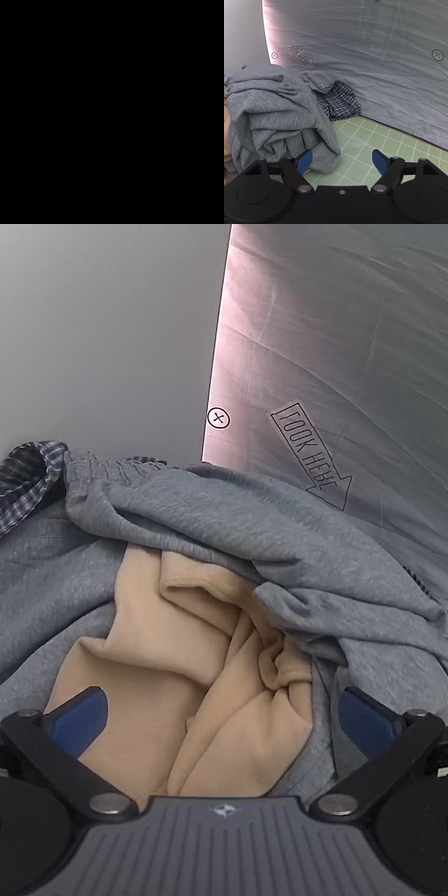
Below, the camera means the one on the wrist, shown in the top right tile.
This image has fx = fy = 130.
<question>How far away does the grey garment at (272, 110) sit from the point where this was shot?
[a] 139 mm
[b] 263 mm</question>
<answer>a</answer>
<question>Between the grey printed sheet at (392, 60) and the surface at (287, 173), what's closest to the camera?
[a] the grey printed sheet at (392, 60)
[b] the surface at (287, 173)</question>
<answer>b</answer>
<question>Camera-to-green gridded mat at (375, 141) range?
[a] 418 mm
[b] 184 mm
[c] 278 mm
[d] 122 mm</question>
<answer>c</answer>
<question>I need to know which is nearer the camera, the surface at (421, 33) or the surface at (380, 36).
[a] the surface at (380, 36)
[b] the surface at (421, 33)</question>
<answer>b</answer>
<question>The surface at (398, 172) is less than 30 mm from camera, true?
[a] Yes
[b] No</question>
<answer>b</answer>
<question>The surface at (386, 58) and the surface at (252, 59): which of them is farther from the lens?
[a] the surface at (252, 59)
[b] the surface at (386, 58)</question>
<answer>a</answer>
<question>Which of the surface at (438, 120) or the checked cloth at (339, 102) is the shorter distance from the camera?
[a] the checked cloth at (339, 102)
[b] the surface at (438, 120)</question>
<answer>b</answer>
